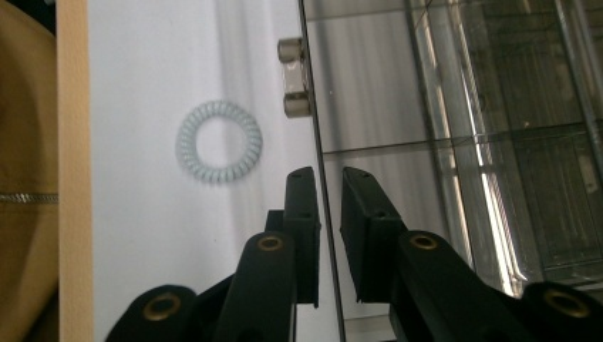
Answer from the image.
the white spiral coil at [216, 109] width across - 5.5 cm
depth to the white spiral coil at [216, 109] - 20.4 cm
